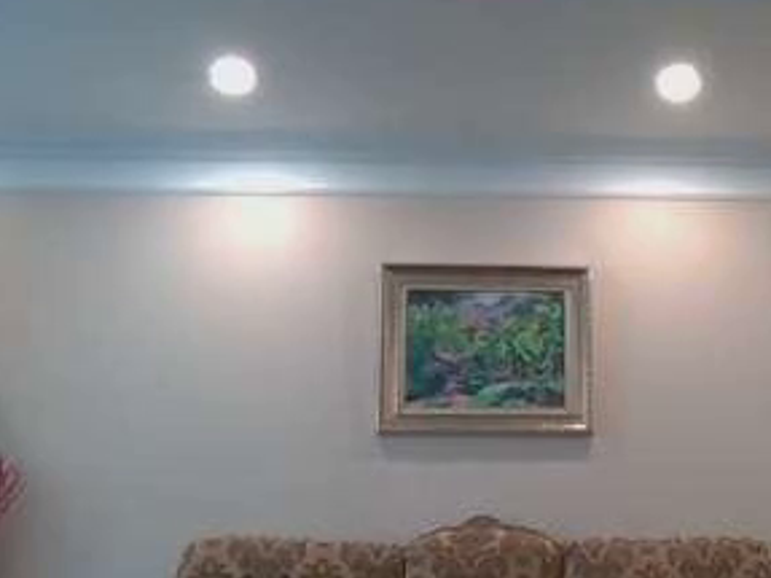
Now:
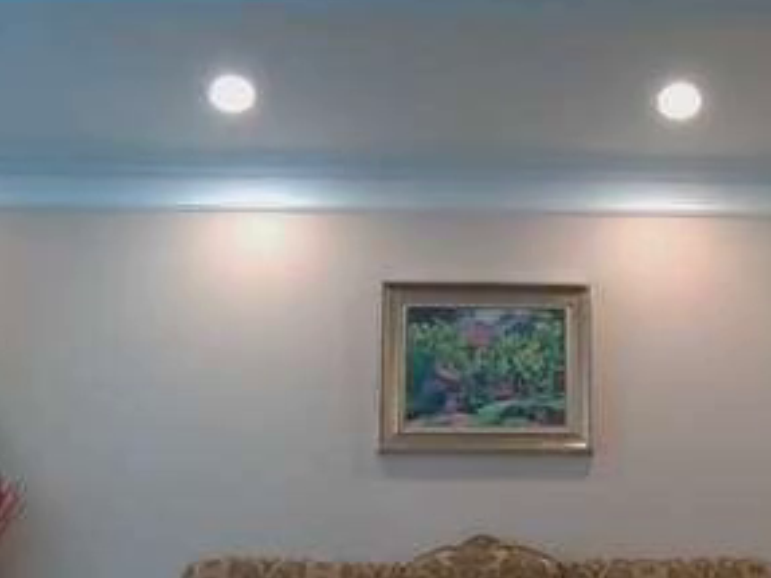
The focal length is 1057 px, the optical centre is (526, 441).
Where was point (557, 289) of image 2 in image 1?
[556, 271]
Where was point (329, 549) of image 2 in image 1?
[329, 529]
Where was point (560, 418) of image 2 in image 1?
[559, 399]
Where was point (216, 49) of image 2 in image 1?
[215, 33]
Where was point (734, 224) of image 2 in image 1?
[733, 207]
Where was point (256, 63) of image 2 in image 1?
[256, 46]
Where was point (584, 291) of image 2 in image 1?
[582, 274]
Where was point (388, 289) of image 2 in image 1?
[387, 271]
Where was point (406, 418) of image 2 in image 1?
[406, 399]
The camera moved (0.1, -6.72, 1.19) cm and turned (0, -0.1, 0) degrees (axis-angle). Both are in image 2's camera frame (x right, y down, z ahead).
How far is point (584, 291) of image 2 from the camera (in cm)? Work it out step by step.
Same point in image 1: (582, 274)
Lens distortion: small
Without the rotation = (582, 274) rotated by (0, 0.1, 0) degrees = (584, 274)
Disparity in y = 274 - 291 = -17 px
Pixels from centre = 274 - 441 = -167 px
Depth = (focal length * move down - pixels from centre * move ahead) / disparity = (1057 * (-6.72) - (-167) * 1.19) / (-17) = (-7103.04 - (-198.73)) / (-17) = -6904.31 / (-17) = 406.1 cm
